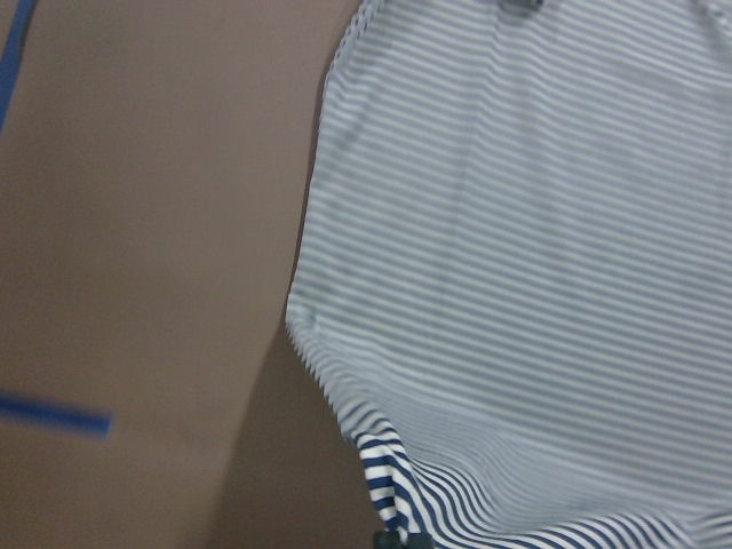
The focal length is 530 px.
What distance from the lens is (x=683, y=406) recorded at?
1.022ft

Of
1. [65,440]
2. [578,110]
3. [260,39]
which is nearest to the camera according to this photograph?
[65,440]

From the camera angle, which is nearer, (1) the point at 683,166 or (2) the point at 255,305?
(2) the point at 255,305

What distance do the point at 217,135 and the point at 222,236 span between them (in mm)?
54

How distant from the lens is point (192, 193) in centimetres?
27.9

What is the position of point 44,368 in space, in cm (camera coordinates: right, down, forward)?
(-16.1, 4.6, 26.6)

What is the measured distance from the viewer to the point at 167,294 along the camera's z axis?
276mm

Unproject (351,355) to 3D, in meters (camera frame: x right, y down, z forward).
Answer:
(-0.008, 0.041, 0.282)

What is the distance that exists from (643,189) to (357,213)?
0.170 metres

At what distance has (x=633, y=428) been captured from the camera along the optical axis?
1.007 feet

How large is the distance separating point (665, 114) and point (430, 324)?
190 mm

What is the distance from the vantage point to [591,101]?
1.020 feet

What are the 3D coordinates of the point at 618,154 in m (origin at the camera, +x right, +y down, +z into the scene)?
(0.147, -0.072, 0.312)

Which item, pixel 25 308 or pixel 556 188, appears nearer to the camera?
pixel 25 308

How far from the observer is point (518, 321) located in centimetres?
29.8

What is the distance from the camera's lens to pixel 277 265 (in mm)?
283

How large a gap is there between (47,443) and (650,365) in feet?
1.077

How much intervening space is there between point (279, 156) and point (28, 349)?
0.526 feet

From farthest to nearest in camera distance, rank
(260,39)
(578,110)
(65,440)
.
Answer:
(578,110) > (260,39) > (65,440)

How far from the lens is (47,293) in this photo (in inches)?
10.52

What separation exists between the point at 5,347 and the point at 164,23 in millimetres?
185

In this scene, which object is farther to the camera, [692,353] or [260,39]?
[692,353]

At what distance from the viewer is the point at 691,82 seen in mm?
319
